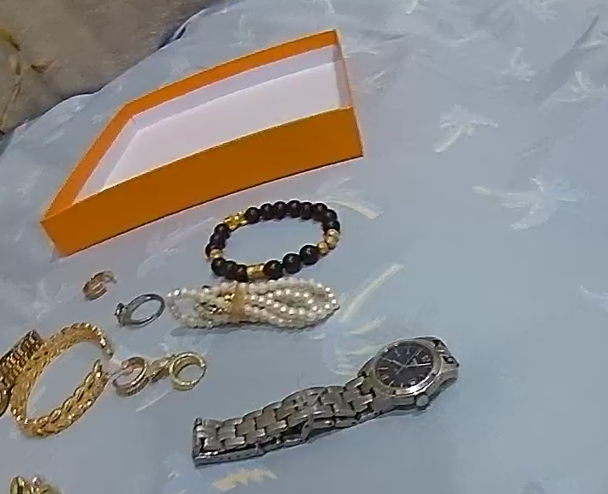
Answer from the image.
Tell me if the point at (520, 300) is nearer to the camera than 10 cm.
Answer: No
What is the depth value of the point at (551, 426)?
Answer: 13.1 cm
Using depth, how far is the point at (539, 116) from the point at (136, 490)?
Answer: 27.7 cm
Camera distance of the point at (256, 201)?
Answer: 29.3 cm
